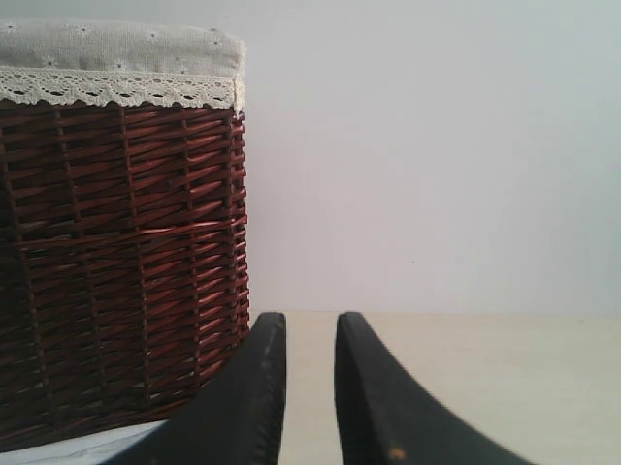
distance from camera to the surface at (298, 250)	63.2 cm
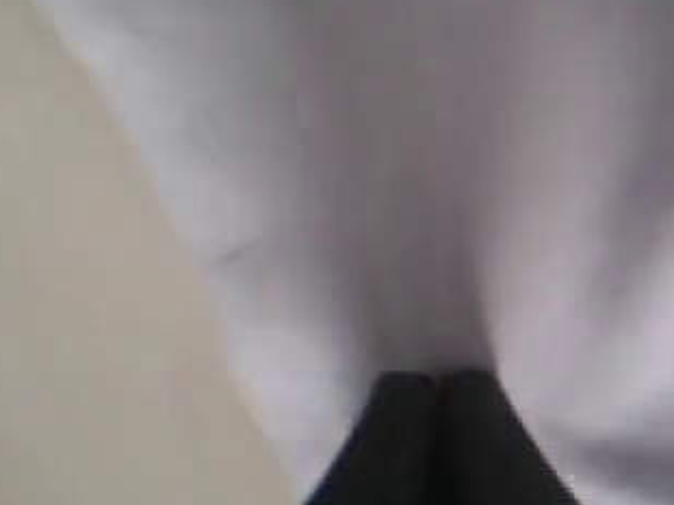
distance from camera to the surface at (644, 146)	11.2 cm
